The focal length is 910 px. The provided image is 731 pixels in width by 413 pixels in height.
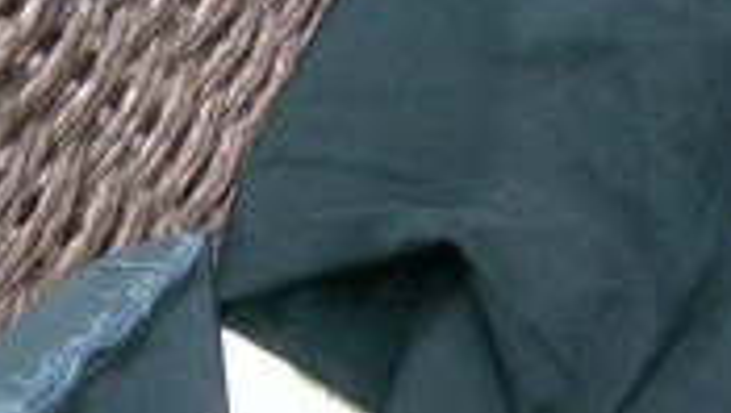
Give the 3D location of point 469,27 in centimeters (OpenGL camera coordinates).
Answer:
(2.5, 4.2, -21.0)

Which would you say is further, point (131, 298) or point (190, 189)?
point (190, 189)

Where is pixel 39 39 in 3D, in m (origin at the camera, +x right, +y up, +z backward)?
(-0.051, 0.027, -0.159)

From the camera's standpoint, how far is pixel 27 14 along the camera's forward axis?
0.506 ft

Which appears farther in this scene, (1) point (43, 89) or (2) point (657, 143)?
(2) point (657, 143)

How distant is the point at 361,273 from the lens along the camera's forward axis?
20.6 cm

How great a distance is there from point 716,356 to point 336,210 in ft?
0.286

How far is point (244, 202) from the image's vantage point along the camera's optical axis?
0.697 feet

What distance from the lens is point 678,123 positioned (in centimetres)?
18.3

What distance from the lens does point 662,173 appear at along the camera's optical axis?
0.186 m

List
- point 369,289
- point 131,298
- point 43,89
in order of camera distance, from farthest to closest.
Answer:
point 369,289 > point 43,89 > point 131,298

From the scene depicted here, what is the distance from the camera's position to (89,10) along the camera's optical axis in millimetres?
166

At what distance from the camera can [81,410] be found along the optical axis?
74 millimetres

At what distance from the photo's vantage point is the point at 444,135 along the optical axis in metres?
0.208

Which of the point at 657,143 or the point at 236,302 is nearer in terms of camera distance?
the point at 657,143

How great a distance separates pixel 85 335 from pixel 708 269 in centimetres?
12.9

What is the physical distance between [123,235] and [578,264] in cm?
9.2

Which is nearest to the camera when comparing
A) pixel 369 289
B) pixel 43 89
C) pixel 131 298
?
pixel 131 298

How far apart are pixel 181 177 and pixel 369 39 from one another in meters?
0.053

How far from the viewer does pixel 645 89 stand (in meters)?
0.188

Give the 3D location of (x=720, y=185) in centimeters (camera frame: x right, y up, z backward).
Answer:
(7.1, 0.4, -17.3)

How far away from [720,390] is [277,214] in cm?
10.3
